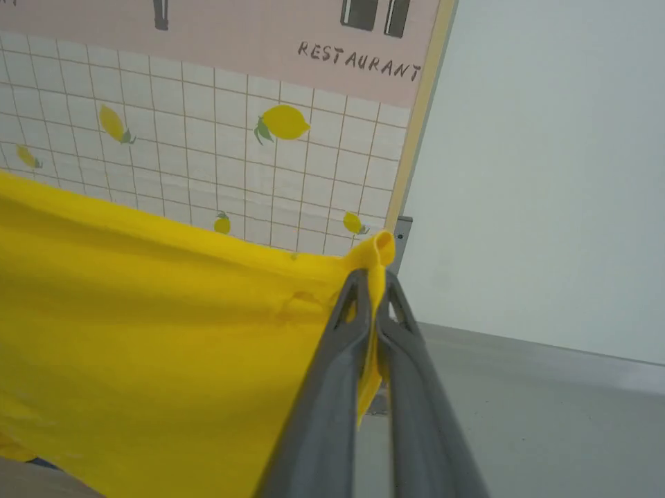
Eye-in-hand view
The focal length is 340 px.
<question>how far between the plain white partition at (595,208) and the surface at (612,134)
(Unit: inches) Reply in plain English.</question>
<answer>The vector from the plain white partition at (595,208) to the surface at (612,134) has a length of 6.0 inches.</answer>
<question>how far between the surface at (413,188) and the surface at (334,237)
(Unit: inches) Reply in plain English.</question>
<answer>The vector from the surface at (413,188) to the surface at (334,237) has a length of 8.5 inches.</answer>
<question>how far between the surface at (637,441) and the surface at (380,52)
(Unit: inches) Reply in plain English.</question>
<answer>The vector from the surface at (637,441) to the surface at (380,52) has a length of 40.5 inches.</answer>
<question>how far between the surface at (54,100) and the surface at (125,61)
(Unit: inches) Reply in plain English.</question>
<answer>The vector from the surface at (54,100) to the surface at (125,61) has a length of 5.9 inches.</answer>
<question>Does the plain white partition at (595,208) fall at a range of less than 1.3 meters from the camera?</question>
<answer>Yes.</answer>
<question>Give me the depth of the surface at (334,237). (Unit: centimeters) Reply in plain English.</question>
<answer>The surface at (334,237) has a depth from the camera of 61.2 centimeters.</answer>
